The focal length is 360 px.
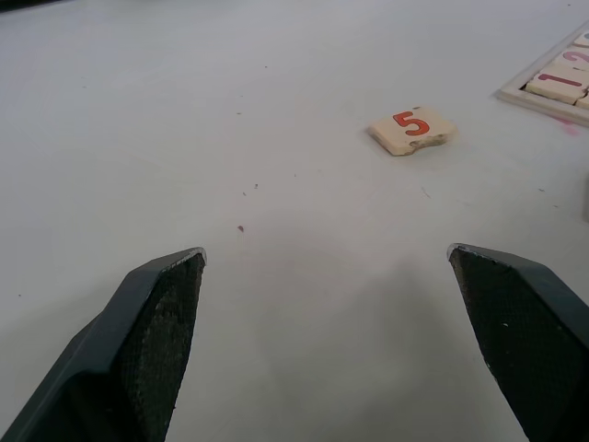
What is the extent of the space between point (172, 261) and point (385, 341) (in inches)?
2.58

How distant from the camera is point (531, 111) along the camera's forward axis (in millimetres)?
192

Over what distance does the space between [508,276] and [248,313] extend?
7.5cm

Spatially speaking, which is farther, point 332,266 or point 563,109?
point 563,109

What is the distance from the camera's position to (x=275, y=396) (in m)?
0.099

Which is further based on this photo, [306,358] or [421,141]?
[421,141]

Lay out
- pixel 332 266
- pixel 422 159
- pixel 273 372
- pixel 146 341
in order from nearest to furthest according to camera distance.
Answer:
pixel 146 341
pixel 273 372
pixel 332 266
pixel 422 159

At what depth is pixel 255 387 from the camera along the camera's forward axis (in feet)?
0.329

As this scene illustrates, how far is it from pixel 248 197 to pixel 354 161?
0.053 m

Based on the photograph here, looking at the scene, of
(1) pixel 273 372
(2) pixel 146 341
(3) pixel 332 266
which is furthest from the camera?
(3) pixel 332 266

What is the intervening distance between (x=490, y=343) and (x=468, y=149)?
0.117m

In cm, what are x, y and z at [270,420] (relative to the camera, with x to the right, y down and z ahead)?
(-0.7, 5.2, 9.4)

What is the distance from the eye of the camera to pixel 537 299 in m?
0.067

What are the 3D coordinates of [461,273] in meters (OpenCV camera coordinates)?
(0.043, 0.014, 0.094)

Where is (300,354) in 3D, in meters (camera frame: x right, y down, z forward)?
(0.002, 0.040, 0.107)

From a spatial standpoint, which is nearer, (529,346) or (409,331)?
(529,346)

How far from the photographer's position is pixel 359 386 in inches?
3.91

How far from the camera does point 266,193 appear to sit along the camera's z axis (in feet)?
0.521

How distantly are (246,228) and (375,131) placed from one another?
86 millimetres

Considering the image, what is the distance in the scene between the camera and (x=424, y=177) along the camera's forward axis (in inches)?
6.33

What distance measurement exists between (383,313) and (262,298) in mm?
39

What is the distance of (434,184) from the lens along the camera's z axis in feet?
0.517

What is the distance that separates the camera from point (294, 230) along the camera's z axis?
142mm
